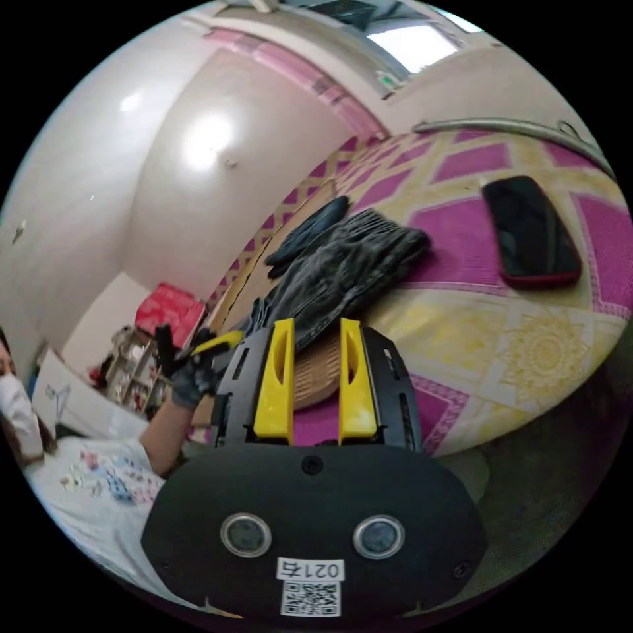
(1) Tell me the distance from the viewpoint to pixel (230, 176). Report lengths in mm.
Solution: 1552 mm or so.
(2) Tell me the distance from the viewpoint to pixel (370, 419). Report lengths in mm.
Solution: 63 mm or so.
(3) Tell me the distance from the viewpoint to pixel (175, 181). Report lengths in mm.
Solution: 1461 mm or so.
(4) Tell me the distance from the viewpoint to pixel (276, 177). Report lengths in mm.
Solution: 1609 mm or so.
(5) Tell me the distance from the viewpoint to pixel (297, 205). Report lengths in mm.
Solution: 1812 mm or so.
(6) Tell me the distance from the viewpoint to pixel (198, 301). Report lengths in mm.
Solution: 2910 mm or so.
